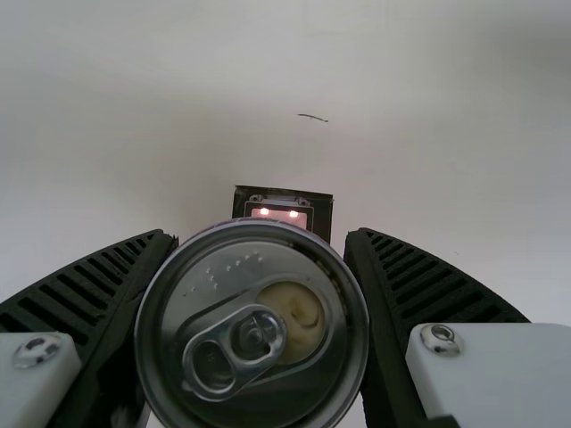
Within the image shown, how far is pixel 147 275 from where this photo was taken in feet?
0.324

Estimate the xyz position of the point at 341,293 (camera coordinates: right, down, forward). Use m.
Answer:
(0.015, 0.023, 0.094)

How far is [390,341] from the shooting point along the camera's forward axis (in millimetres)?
78

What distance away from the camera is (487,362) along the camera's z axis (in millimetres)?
64

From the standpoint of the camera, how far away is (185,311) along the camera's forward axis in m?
0.089

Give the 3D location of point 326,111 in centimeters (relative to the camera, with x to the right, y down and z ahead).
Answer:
(3.0, -7.2, 25.8)

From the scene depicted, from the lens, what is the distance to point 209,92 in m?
0.254

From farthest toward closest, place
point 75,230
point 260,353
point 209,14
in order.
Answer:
point 209,14 > point 75,230 > point 260,353

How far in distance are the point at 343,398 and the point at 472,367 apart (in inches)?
1.35

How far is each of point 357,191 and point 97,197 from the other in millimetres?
184

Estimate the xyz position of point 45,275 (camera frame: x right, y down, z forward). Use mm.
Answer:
(-164, 45, 234)

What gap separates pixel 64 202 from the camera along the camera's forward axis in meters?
0.240

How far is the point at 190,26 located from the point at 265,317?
0.246 metres

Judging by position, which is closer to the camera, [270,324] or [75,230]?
[270,324]

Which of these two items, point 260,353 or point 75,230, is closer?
point 260,353

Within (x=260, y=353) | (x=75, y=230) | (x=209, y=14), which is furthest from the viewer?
(x=209, y=14)

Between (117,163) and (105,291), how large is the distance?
17.8 cm

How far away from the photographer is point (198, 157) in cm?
24.9

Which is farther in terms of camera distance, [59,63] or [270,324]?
[59,63]

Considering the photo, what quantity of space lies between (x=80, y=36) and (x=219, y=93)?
0.363 feet

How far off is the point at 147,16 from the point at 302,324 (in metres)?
0.263

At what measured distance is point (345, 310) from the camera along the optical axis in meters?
0.092

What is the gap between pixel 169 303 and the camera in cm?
8.9
